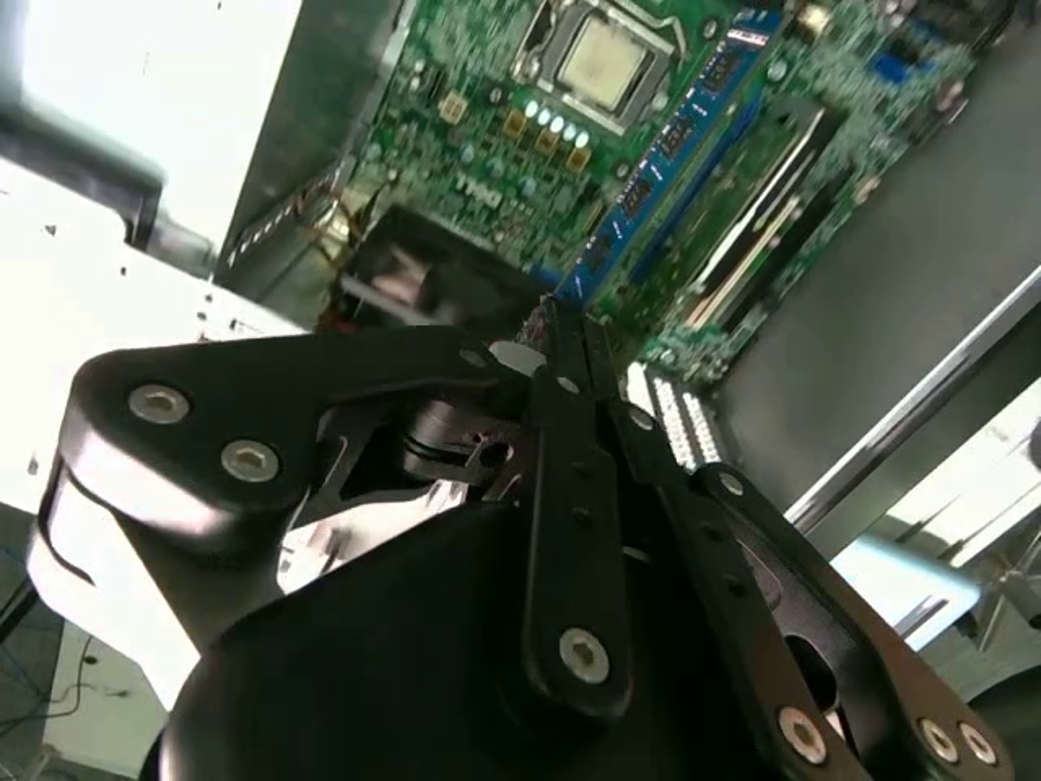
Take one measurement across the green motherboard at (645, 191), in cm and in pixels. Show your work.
Physical size: about 27.0 cm
Edges: (347, 191), (869, 191)
Apparent size = 869 - 347 = 522 px
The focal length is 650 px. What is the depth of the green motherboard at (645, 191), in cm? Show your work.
Distance from the camera = focal length * physical size / apparent size = 650 * 27.0 / 522 = 33.6 cm
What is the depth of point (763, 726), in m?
0.065
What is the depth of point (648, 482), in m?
0.108
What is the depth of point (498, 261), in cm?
30.9
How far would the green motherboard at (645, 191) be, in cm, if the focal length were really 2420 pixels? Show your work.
Distance from the camera = focal length * physical size / apparent size = 2420 * 27.0 / 522 = 125.2 cm
